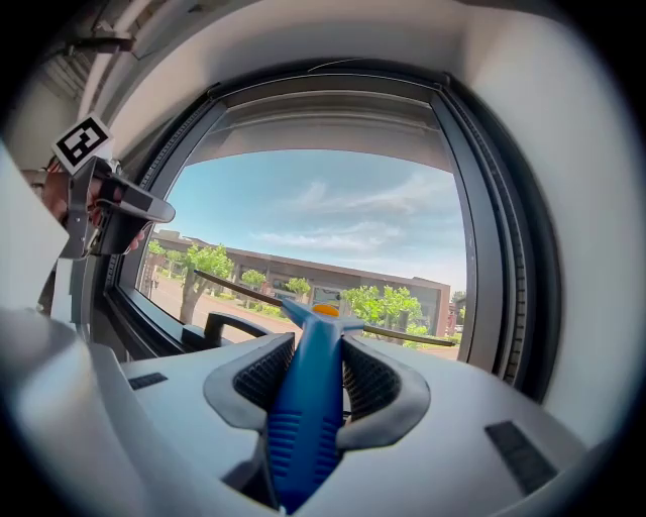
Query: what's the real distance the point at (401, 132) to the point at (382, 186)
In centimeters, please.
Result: About 22.3 centimeters.
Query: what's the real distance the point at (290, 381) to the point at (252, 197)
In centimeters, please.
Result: About 51.2 centimeters.
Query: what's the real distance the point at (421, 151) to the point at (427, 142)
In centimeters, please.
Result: About 5.3 centimeters.
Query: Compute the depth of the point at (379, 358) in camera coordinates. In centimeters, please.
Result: About 6.2 centimeters.
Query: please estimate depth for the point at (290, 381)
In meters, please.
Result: About 0.068 meters.
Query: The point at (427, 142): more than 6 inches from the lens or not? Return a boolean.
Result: True
